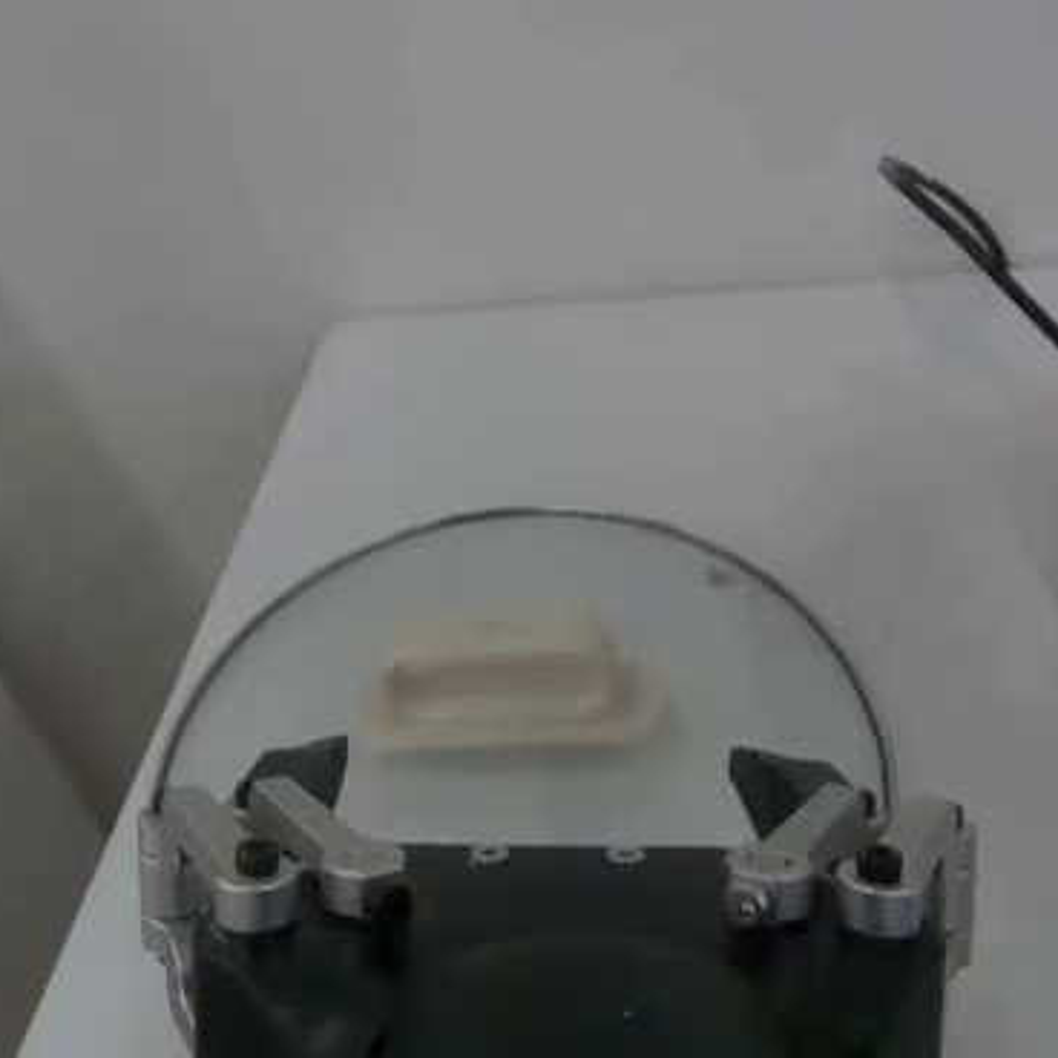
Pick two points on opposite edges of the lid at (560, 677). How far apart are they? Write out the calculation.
Real span ~ 26.8 cm
Edges: (205, 677), (855, 677)
Apparent span = 855 - 205 = 650 px
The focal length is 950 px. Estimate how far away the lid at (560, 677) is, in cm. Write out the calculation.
Depth = focal length * real span / apparent span = 950 * 26.8 / 650 = 39.2 cm
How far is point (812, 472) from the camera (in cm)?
46.6
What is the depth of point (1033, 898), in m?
0.29
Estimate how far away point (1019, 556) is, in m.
0.41
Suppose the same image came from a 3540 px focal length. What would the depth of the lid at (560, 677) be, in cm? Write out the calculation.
Depth = focal length * real span / apparent span = 3540 * 26.8 / 650 = 146.0 cm
